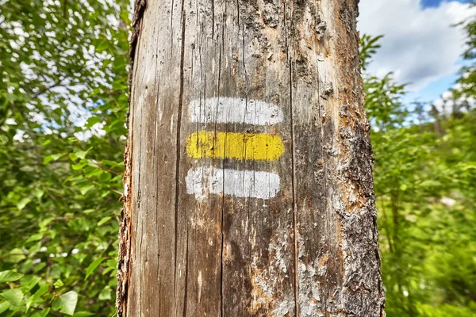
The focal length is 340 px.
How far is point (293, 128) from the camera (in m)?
0.356
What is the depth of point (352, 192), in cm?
36.2
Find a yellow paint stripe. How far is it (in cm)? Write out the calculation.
Position in the image: (235, 146)
Endpoints: (186, 144), (283, 147)
Size in pixels = √((283 - 186)² + (147 - 144)²) = 97 px
Real size ≈ 10.0 cm
Depth = focal length · real size / size in pixels = 340 · 10.0 / 97 = 35.1 cm
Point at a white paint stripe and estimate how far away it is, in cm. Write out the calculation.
Position in the image: (232, 183)
Endpoints: (186, 181), (278, 185)
Size in pixels = √((278 - 186)² + (185 - 181)²) = 92 px
Real size ≈ 9.4 cm
Depth = focal length · real size / size in pixels = 340 · 9.4 / 92 = 34.7 cm
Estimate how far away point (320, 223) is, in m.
0.347
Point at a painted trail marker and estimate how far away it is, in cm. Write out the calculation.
Position in the image: (233, 148)
Endpoints: (232, 196), (235, 98)
Size in pixels = √((235 - 232)² + (196 - 98)²) = 98 px
Real size ≈ 10.0 cm
Depth = focal length · real size / size in pixels = 340 · 10.0 / 98 = 34.7 cm
